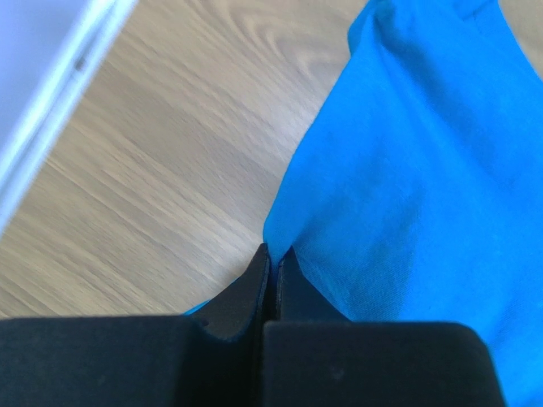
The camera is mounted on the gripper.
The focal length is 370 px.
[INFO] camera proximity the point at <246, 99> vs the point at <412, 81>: point at <412, 81>
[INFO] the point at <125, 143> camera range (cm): 20.5
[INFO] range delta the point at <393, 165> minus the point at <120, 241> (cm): -4.8
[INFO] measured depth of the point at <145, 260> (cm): 20.9
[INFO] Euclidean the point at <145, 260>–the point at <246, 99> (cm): 10.4
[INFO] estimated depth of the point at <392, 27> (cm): 15.7
